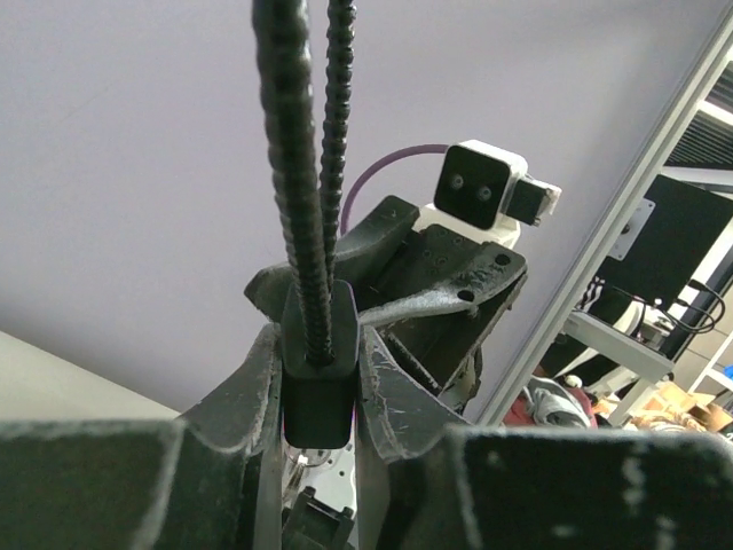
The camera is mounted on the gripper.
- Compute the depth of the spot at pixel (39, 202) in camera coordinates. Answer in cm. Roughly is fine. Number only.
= 75
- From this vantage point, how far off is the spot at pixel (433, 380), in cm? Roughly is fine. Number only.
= 23
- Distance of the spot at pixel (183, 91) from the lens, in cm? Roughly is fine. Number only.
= 72
